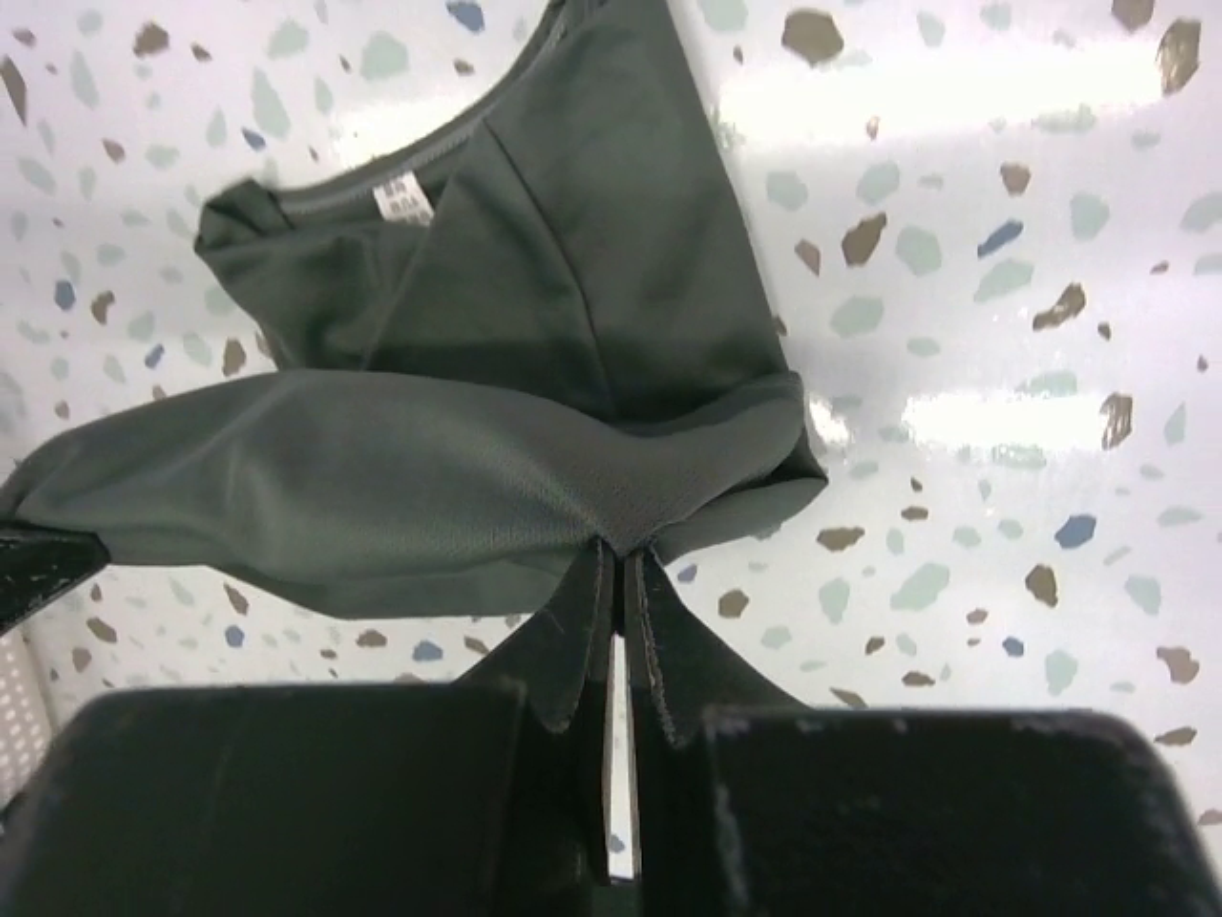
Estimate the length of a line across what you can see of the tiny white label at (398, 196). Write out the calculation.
Physical size ≈ 1.9 cm
Edge pixels: (390, 180), (412, 223)
Size in pixels = sqrt((412 - 390)^2 + (223 - 180)^2) = 48 px
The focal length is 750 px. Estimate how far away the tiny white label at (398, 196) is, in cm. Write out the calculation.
Depth = focal length * physical size / size in pixels = 750 * 1.9 / 48 = 29.7 cm
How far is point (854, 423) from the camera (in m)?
0.298
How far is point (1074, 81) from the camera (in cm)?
24.1
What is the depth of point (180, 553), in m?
0.220
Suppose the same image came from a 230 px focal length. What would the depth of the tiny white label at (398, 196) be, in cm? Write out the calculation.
Depth = focal length * physical size / size in pixels = 230 * 1.9 / 48 = 9.1 cm
